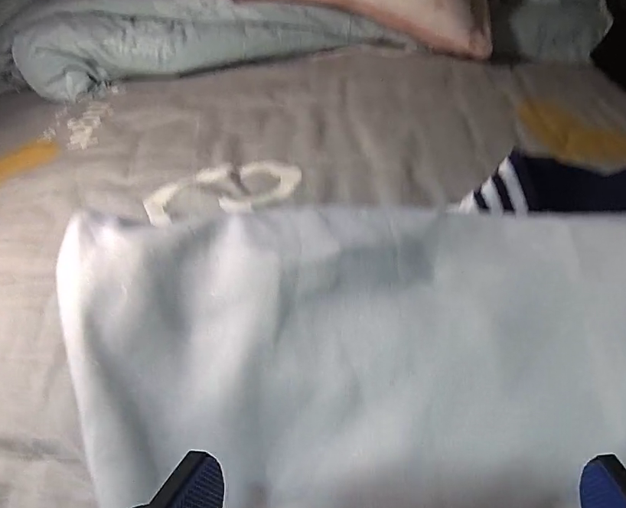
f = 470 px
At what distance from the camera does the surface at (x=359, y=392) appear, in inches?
6.3 in
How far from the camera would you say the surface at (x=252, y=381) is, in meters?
0.159 m
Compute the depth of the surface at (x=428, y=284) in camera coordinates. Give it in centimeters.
19.6 cm
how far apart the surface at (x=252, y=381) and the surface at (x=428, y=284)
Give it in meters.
0.085 m
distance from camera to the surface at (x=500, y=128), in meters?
0.388 m
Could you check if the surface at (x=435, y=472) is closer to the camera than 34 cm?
yep
